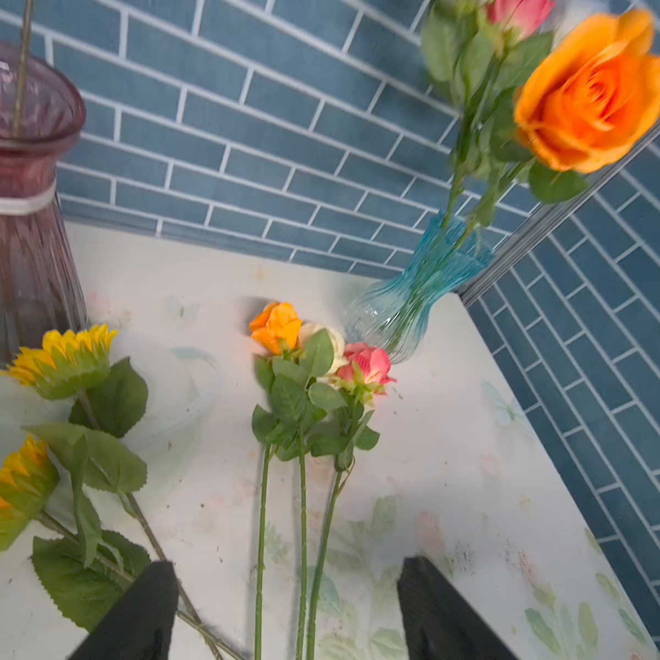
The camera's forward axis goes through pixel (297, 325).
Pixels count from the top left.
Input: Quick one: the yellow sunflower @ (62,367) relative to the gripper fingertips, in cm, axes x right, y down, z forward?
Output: (-18.6, -4.0, 21.1)
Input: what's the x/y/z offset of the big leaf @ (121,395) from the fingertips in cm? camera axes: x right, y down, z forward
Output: (-15.4, -1.5, 24.7)
